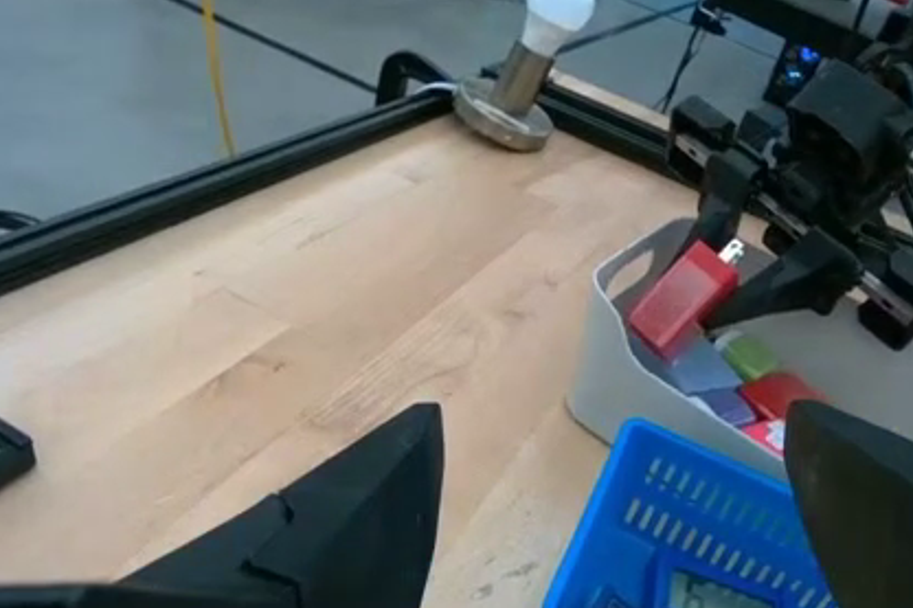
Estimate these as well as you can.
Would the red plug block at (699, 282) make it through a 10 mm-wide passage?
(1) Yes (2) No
(2) No
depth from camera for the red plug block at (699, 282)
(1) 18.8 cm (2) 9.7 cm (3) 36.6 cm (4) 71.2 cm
(3) 36.6 cm
